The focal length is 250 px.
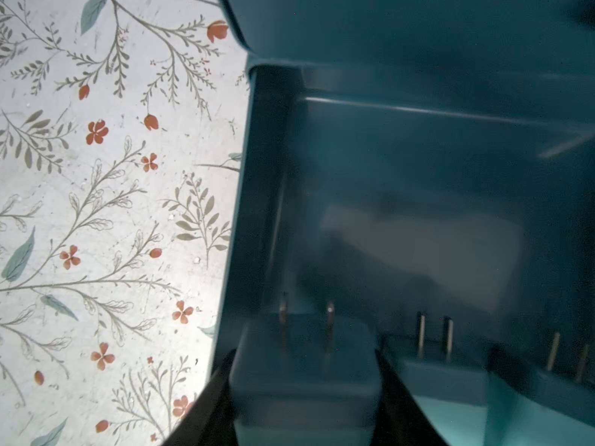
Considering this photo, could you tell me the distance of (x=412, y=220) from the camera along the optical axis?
5.32 inches

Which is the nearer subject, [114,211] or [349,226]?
[349,226]

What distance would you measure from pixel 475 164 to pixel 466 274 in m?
0.055

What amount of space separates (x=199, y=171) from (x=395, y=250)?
0.128 meters

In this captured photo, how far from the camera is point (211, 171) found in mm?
164

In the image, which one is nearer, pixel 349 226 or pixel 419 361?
pixel 419 361

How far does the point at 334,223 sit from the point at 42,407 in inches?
7.97

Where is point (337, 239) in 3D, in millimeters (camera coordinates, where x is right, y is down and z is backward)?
(23, 8, -142)

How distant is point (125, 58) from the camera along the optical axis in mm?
182

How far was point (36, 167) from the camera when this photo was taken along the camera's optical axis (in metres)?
0.181

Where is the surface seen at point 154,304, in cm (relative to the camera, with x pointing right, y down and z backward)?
(-8.6, 4.6, -15.9)

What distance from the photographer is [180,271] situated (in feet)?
0.522

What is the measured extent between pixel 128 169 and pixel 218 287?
3.74 inches

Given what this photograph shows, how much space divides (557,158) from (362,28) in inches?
5.22

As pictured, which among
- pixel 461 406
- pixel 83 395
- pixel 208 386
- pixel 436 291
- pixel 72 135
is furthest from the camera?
pixel 72 135

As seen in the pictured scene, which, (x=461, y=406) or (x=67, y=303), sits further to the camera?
(x=67, y=303)

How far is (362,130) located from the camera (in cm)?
14.0

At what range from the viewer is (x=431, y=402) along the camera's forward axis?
10.7cm

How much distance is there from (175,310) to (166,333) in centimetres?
1.3

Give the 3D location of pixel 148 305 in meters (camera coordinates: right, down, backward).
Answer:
(-0.090, 0.046, -0.159)

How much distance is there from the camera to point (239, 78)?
0.557ft

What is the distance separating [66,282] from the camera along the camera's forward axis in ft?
0.551

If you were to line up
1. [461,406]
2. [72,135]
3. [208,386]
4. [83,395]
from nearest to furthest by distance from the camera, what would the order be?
[208,386]
[461,406]
[83,395]
[72,135]
